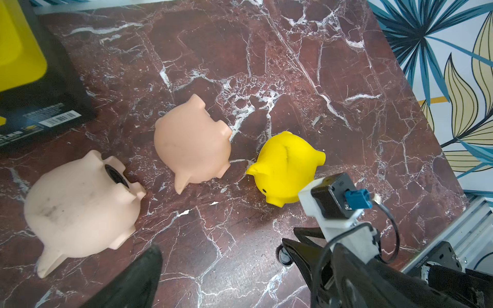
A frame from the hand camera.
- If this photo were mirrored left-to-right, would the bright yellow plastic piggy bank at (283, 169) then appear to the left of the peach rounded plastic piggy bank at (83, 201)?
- Yes.
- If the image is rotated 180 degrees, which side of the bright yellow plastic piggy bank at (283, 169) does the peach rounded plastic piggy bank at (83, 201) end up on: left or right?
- Right.
